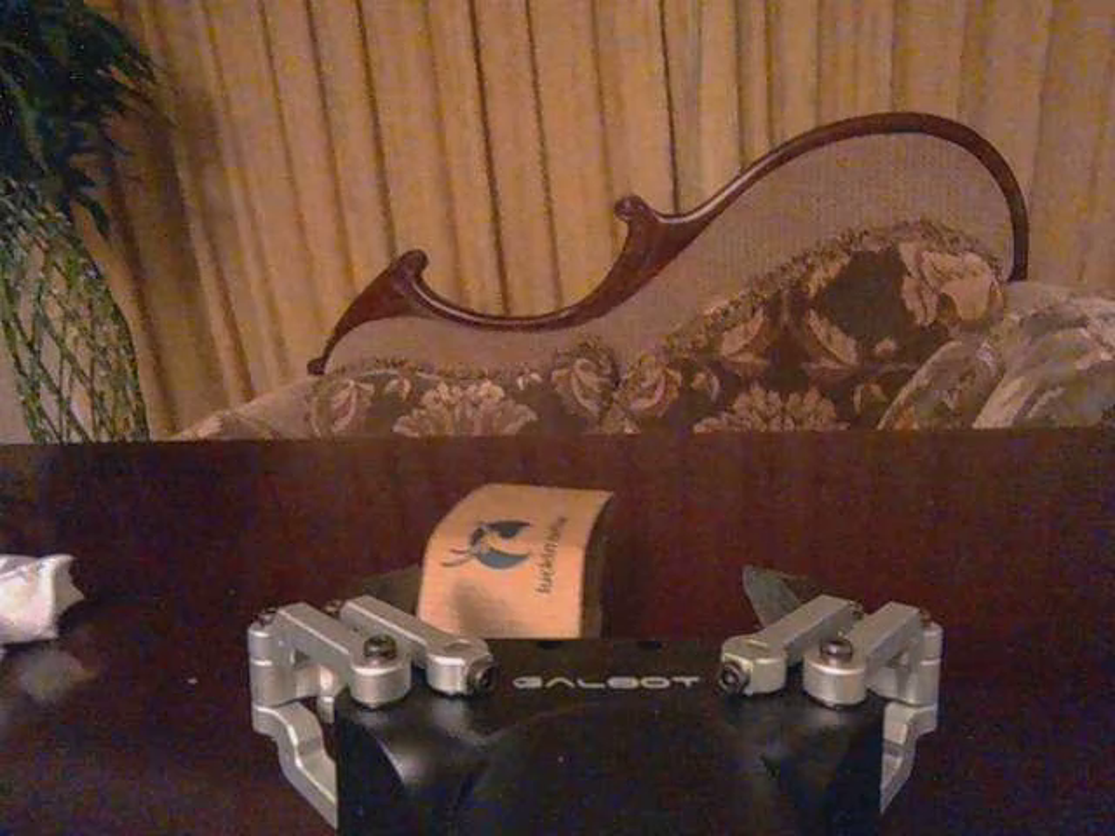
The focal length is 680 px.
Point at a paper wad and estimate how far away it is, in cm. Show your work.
Position in the image: (32, 598)
Edges: (41, 558), (41, 641)
Apparent size = 641 - 558 = 83 px
Actual size: about 3.6 cm
Distance from the camera = focal length * actual size / apparent size = 680 * 3.6 / 83 = 29.5 cm
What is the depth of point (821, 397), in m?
1.256
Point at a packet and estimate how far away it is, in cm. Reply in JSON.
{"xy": [518, 561], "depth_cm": 23.4}
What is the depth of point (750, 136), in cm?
190.1
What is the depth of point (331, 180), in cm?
224.3
